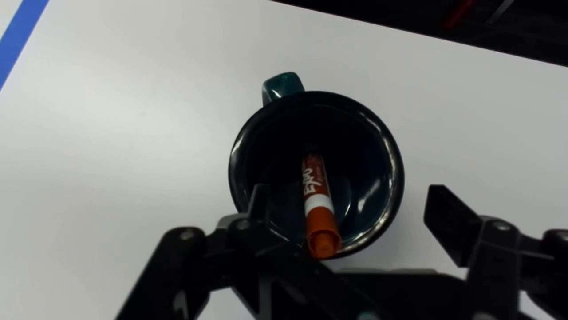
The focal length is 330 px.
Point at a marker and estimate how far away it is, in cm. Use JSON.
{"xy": [322, 232], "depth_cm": 16.5}
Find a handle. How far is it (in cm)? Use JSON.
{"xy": [282, 85], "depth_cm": 22.1}
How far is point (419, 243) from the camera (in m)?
0.274
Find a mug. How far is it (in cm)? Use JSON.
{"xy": [318, 118], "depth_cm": 21.7}
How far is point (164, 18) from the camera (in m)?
0.319
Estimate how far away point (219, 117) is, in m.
0.295
